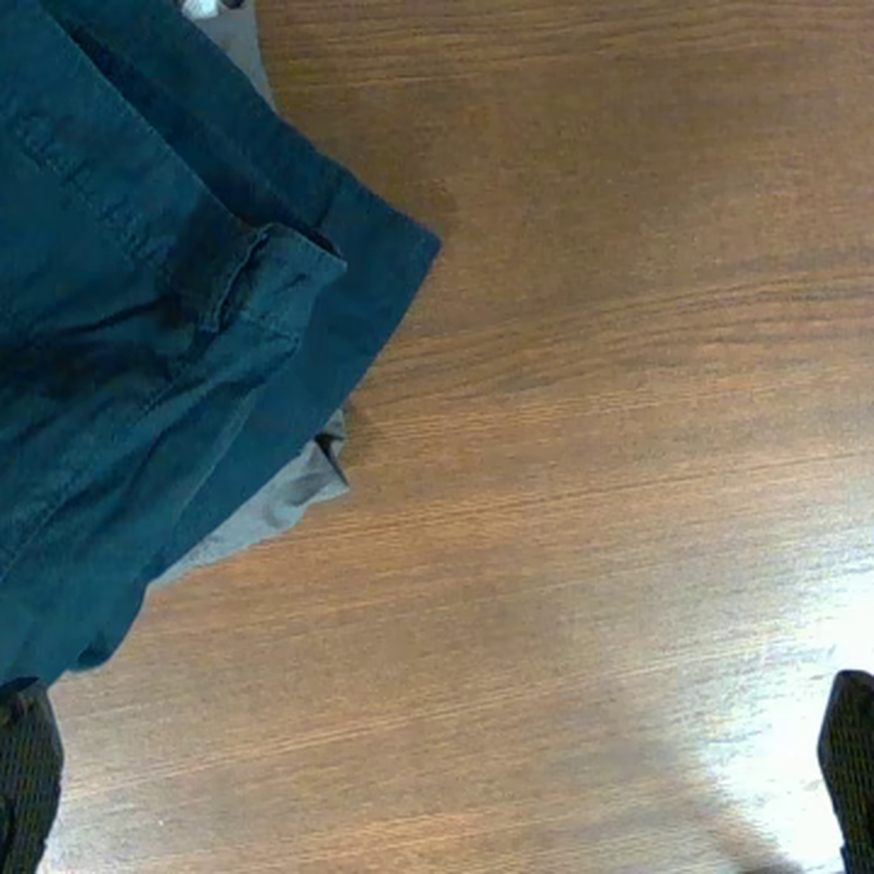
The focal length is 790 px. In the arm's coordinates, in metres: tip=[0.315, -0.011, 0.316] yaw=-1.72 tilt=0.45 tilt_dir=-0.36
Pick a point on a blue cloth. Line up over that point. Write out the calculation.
Blue cloth: at (42, 287)
Going straight down, the gripper lands at: (385, 494)
Error right in the picture ~ -0.135 m
Error up in the picture ~ 0.089 m
Picture right, in the arm's axes = (cos(yaw), sin(yaw)) = (cos(-1.72), sin(-1.72)) = (-0.149, -0.989)
Picture up, in the arm's axes = (-sin(yaw), cos(yaw)) = (0.989, -0.149)
Move = error right * picture right + error up * picture up = -0.135 * (-0.149, -0.989) + 0.089 * (0.989, -0.149) = (0.108, 0.120) m
New position = tip + move = (0.315, -0.011) + (0.108, 0.120) = (0.423, 0.109) m
Distance to move = sqrt(0.108**2 + 0.120**2) = 0.161 m
Lined up before moving (within 0.02 m)? 0.161 >= 0.02, so no
